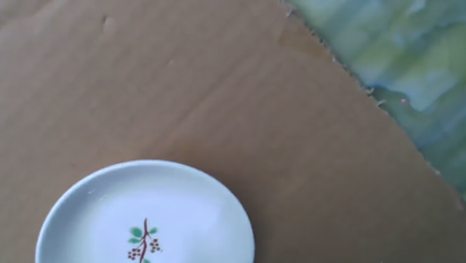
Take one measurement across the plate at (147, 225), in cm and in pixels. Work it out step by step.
Actual size ≈ 9.6 cm
Edge pixels: (37, 246), (248, 219)
Size in pixels = √((248 - 37)² + (246 - 219)²) = 213 px
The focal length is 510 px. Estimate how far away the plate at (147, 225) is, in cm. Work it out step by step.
Distance from the camera = focal length × actual size / size in pixels = 510 × 9.6 / 213 = 23.0 cm
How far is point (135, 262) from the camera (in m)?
0.244
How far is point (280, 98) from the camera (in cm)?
24.3
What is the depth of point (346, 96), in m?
0.247
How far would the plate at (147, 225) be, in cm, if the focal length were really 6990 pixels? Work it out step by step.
Distance from the camera = focal length × actual size / size in pixels = 6990 × 9.6 / 213 = 315.0 cm
